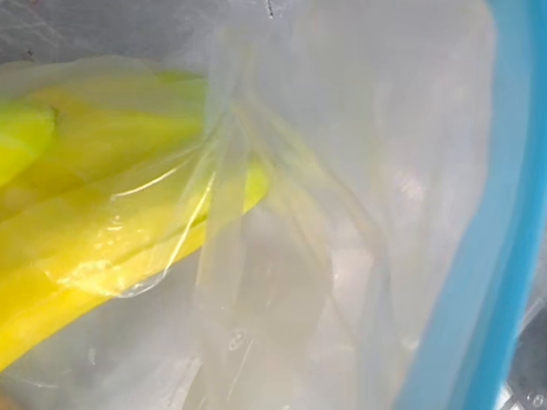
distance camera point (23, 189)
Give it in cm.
about 21.3 cm

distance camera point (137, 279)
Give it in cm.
about 22.0 cm

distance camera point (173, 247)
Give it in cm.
about 22.7 cm

